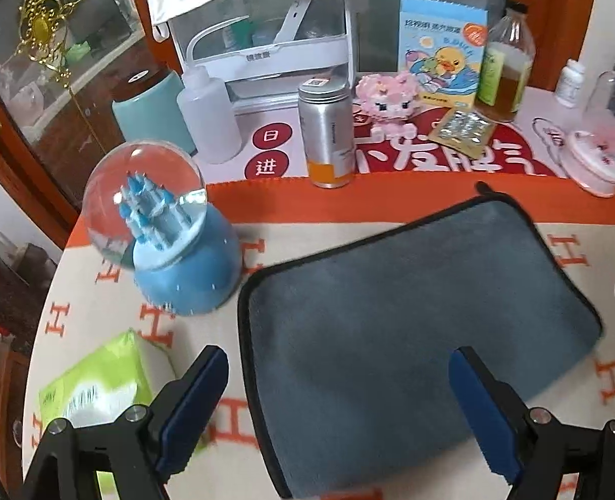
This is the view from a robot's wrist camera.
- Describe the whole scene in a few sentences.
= A dark grey mat with black edging lies on a cream tablecloth with orange-red patterns, with a blue castle globe and a green and white packet to its left. Behind it, on a red and white patterned surface, are a metallic can, a pink figurine, a box with a cartoon duck and several bottles. Two gripper fingers come in from the bottom of the frame.
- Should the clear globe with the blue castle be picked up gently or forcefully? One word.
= Gently
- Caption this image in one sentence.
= A gripper's two dark fingers reach over a table with a dark grey mat, a blue castle globe and assorted bottles and boxes along the back.
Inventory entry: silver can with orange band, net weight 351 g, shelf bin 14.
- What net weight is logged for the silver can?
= The logged net weight is 351 g.
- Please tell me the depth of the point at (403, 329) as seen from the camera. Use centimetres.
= 22.2
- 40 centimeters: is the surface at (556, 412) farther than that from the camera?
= no
